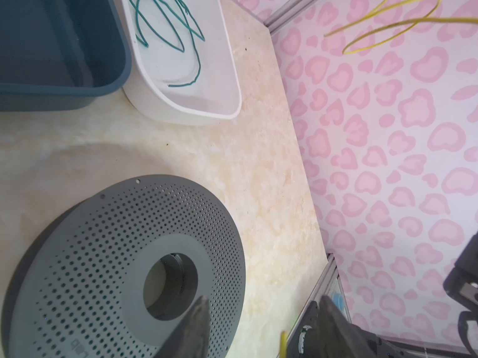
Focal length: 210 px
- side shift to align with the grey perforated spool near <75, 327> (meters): left 0.12
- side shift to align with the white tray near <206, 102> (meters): left 0.09
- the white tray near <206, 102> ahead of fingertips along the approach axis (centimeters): 32
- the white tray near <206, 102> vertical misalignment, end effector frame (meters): up 0.05
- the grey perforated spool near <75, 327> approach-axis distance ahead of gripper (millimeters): 25
